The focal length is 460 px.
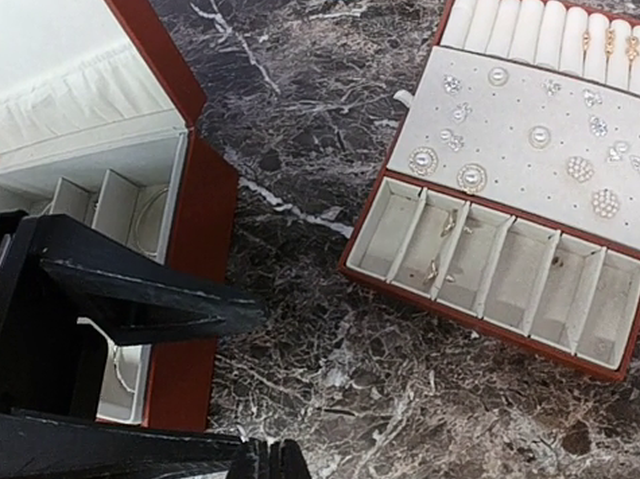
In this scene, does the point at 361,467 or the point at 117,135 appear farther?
the point at 117,135

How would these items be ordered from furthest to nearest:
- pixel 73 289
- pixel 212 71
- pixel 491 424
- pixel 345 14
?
pixel 212 71 → pixel 345 14 → pixel 491 424 → pixel 73 289

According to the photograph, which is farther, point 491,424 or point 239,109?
point 239,109

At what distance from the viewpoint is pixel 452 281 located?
22.3cm

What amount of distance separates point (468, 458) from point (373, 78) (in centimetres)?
23.8

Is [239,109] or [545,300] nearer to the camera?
[545,300]

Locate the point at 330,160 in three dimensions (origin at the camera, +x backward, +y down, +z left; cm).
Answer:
(-28.9, -5.0, -0.7)

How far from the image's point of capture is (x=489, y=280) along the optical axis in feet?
0.697

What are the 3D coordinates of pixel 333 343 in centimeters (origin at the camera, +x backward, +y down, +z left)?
(-25.2, 5.8, -0.8)

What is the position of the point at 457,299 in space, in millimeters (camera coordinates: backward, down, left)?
(-218, 29, -67)

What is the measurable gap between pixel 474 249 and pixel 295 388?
122 mm

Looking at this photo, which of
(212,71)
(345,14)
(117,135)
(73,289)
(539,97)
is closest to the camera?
(73,289)

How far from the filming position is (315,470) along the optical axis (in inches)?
9.06

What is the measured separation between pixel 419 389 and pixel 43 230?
0.190 metres

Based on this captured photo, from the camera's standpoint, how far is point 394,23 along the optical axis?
0.307 metres

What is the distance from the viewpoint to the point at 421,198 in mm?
237

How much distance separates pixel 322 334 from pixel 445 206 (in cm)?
9.6

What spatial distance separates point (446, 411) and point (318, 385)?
0.071 meters

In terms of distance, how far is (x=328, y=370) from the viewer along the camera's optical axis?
9.73 inches

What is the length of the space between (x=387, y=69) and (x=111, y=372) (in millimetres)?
281

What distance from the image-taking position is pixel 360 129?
11.36 inches

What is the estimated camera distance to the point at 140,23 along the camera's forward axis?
0.207 meters

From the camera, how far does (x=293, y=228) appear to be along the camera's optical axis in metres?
0.282
